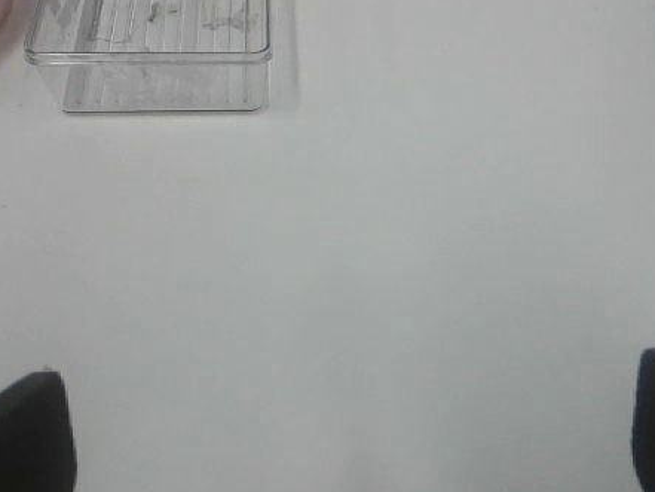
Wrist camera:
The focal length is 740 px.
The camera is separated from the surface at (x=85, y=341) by 36 centimeters.
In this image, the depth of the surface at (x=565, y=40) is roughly 49 centimeters.
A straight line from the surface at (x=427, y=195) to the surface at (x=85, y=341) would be 19 centimeters long.
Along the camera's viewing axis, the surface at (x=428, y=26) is 49 centimeters out.
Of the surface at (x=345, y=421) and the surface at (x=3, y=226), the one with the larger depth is the surface at (x=3, y=226).
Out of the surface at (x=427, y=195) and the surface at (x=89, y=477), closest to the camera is the surface at (x=89, y=477).
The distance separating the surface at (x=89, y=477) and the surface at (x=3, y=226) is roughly 14 centimeters.
